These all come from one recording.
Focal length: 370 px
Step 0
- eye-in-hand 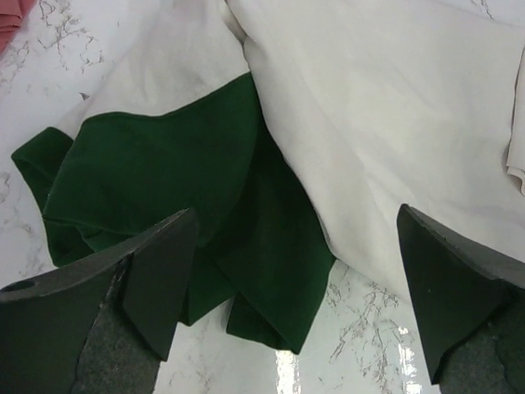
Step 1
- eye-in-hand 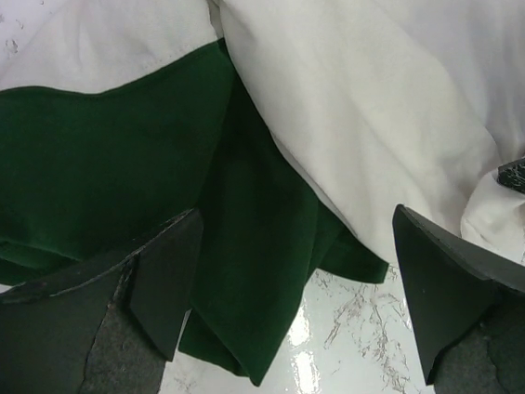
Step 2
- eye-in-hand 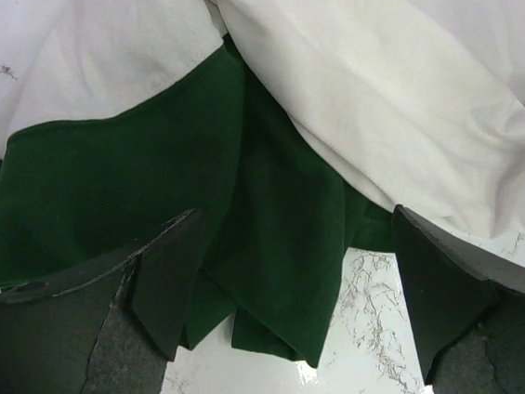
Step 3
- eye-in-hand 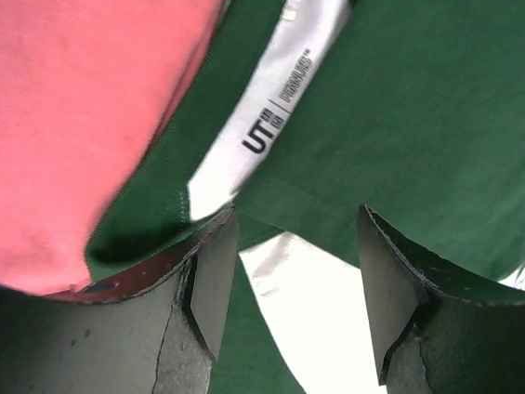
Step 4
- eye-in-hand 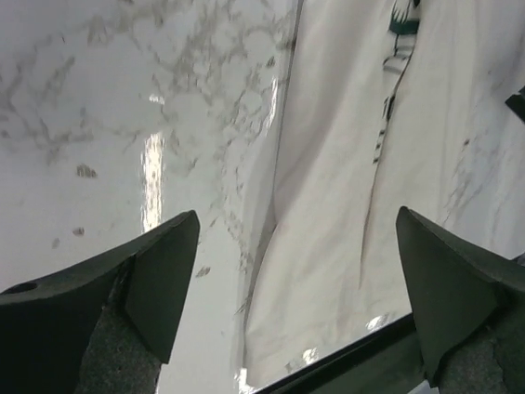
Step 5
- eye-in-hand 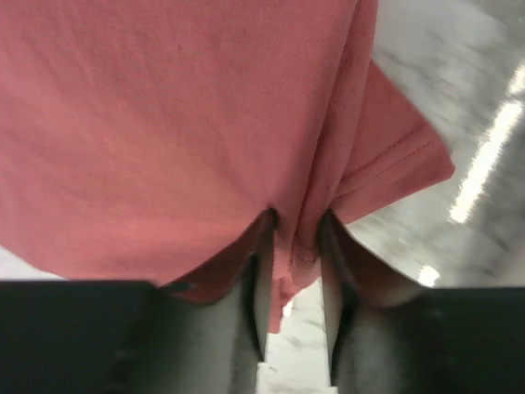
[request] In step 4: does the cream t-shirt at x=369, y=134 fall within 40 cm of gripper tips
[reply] Yes.
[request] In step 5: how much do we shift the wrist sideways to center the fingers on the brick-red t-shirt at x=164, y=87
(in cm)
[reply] The horizontal offset in the image from the tool tip to the brick-red t-shirt at x=164, y=87 is 5.2 cm left.
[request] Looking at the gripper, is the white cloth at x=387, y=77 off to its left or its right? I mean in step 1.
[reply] For alignment with the white cloth at x=387, y=77, the direction of travel is right.
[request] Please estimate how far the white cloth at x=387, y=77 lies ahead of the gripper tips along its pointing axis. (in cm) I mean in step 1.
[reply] The axial distance from the jaws to the white cloth at x=387, y=77 is 11.0 cm.
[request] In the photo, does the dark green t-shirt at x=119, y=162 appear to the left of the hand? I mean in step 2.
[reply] Yes.
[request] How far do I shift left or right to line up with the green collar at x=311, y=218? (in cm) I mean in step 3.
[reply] The lateral move that lines the hand up with the green collar at x=311, y=218 is 0.8 cm right.
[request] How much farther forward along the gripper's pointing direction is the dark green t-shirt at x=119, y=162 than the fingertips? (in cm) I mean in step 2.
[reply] The gripper's remaining advance to be level with the dark green t-shirt at x=119, y=162 is 3.8 cm.
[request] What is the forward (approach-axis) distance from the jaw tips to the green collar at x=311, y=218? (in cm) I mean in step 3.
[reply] In the gripper's forward direction, the gap from the tips to the green collar at x=311, y=218 measures 2.0 cm.
